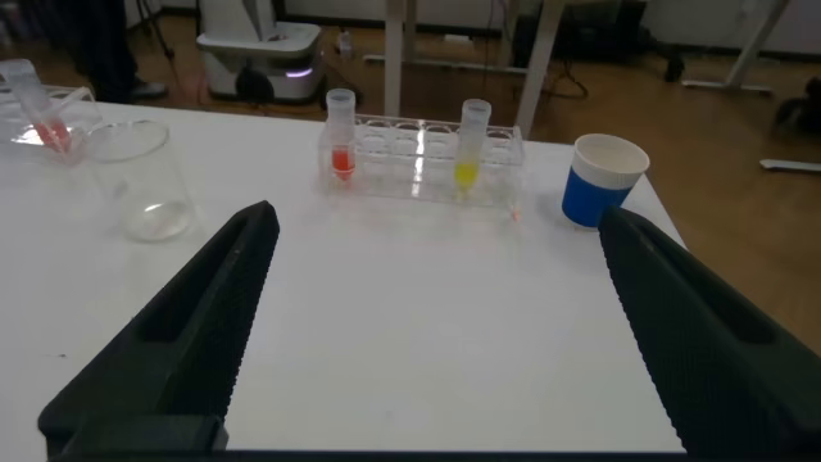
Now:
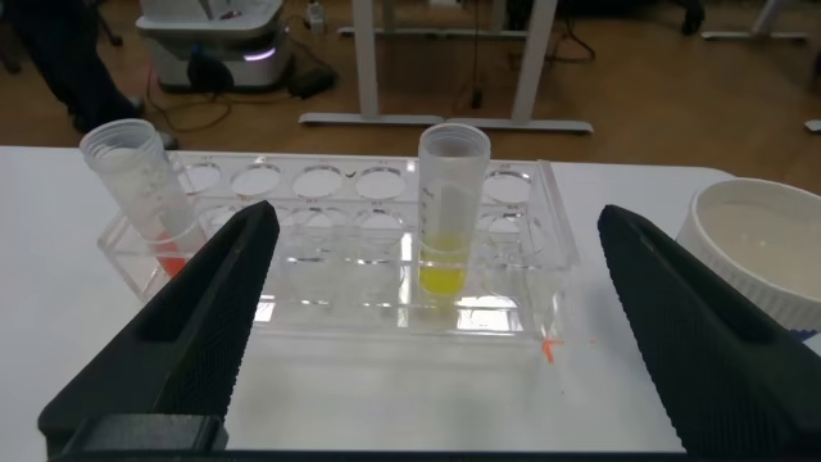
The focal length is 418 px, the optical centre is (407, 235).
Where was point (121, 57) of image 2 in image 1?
[173, 66]
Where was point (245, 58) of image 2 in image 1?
[287, 75]
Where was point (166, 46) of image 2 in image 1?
[220, 60]
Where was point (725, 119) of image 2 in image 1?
[694, 154]
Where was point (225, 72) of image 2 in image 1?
[267, 85]
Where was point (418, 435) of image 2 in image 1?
[451, 239]
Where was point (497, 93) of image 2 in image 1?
[499, 118]
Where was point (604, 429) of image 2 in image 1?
[536, 243]
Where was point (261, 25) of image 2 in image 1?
[302, 48]
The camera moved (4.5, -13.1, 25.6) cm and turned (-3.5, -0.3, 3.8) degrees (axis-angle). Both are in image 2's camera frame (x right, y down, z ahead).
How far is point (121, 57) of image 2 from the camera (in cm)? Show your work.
Same point in image 1: (173, 66)
Lens distortion: small
Without the rotation = (173, 66) rotated by (3.5, 0.3, -3.8) degrees = (158, 52)
Disparity in x = 158 - 121 = 37 px
Pixels from centre = 158 - 407 = -249 px
Depth = (focal length × move right - pixels from centre × move ahead) / disparity = (418 × 4.5 - (-249) × 25.6) / 37 = (1881 - (-6374.4)) / 37 = 8255.4 / 37 = 223.1 cm
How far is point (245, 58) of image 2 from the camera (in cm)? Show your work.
Same point in image 1: (287, 75)
Lens distortion: small
Without the rotation = (287, 75) rotated by (3.5, 0.3, -3.8) degrees = (275, 54)
Disparity in x = 275 - 245 = 30 px
Pixels from centre = 275 - 407 = -132 px
Depth = (focal length × move right - pixels from centre × move ahead) / disparity = (418 × 4.5 - (-132) × 25.6) / 30 = (1881 - (-3379.2)) / 30 = 5260.2 / 30 = 175.3 cm
